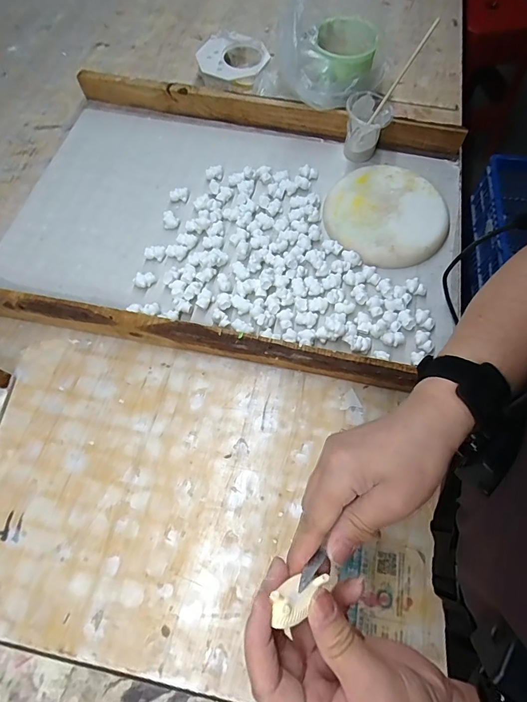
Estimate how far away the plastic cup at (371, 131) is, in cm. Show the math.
Endpoints: (367, 91), (363, 163)
Actual size ≈ 10.4 cm
Apparent size = sqrt((367 - 363)^2 + (163 - 91)^2) = 72 px
Focal length ≈ 400 px
Distance = focal length * actual size / apparent size = 400 * 10.4 / 72 = 57.8 cm
